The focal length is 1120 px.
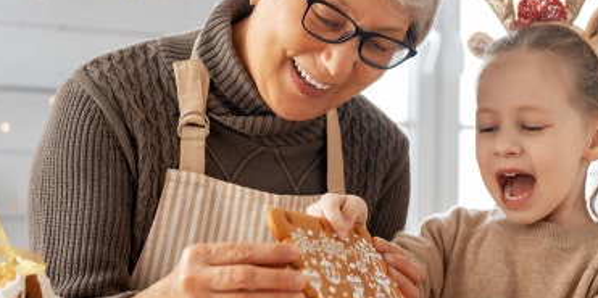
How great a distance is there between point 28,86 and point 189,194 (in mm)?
1832

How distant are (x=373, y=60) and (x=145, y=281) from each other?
1.45ft

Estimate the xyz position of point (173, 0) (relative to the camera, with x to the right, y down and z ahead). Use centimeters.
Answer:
(-38, -45, 346)

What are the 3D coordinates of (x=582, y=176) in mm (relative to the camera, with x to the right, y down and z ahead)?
(440, 43, 1723)

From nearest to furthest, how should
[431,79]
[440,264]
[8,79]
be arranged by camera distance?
[440,264] < [8,79] < [431,79]

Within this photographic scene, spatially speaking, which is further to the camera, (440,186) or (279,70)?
(440,186)

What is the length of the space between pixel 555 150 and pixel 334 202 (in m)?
0.44

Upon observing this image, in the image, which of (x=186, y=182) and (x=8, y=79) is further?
(x=8, y=79)

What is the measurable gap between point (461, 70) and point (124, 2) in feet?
3.92

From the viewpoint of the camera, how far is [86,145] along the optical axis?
4.96 ft

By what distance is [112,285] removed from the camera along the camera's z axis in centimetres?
148

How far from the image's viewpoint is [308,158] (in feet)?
5.65

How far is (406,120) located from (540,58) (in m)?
2.17

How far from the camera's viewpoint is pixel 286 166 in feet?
5.52

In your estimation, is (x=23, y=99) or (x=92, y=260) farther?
(x=23, y=99)

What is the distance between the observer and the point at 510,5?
5.78 ft

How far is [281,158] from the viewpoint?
168 centimetres

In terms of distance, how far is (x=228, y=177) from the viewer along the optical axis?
163 cm

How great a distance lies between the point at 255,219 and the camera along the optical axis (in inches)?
62.7

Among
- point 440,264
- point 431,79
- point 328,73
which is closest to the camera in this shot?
point 328,73

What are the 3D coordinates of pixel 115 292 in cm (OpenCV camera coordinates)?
(-24, 19, 148)

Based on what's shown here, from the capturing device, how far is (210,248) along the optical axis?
1.20 metres

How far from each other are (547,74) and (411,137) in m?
2.16
